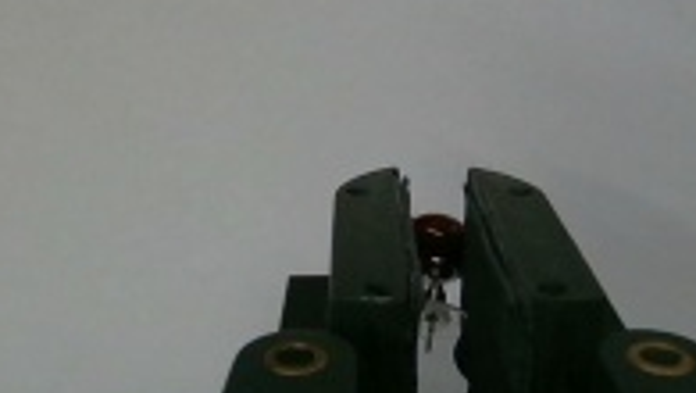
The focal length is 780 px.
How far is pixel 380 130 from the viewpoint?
0.15 meters

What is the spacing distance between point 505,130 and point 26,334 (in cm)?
9.8

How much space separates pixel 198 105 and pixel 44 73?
38 mm

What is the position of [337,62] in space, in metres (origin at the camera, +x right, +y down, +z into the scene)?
(-0.002, -0.028, 0.161)

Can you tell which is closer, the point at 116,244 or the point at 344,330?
the point at 344,330

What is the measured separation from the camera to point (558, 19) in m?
0.16

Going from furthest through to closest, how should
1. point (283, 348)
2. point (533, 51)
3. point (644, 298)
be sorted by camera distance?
point (533, 51) > point (644, 298) > point (283, 348)

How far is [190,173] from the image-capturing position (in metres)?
0.15

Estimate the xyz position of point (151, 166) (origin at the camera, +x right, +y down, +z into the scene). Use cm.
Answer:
(-3.9, -0.6, 15.7)

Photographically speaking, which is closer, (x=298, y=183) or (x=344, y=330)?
(x=344, y=330)

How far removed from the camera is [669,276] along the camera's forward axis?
132mm

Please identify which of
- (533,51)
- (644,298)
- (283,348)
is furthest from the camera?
(533,51)

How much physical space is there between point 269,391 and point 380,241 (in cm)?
2.5

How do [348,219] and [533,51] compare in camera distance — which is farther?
[533,51]

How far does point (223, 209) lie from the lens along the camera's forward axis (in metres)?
0.15

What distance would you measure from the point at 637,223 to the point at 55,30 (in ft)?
0.43

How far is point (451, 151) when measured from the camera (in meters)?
0.15

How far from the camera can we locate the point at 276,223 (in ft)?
0.48

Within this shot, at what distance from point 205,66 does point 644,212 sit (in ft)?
0.31

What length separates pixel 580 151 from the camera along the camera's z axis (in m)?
0.14

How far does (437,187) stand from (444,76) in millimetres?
25

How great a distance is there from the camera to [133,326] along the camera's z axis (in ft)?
0.47

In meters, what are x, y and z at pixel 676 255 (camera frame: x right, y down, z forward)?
(0.057, 0.010, 0.134)
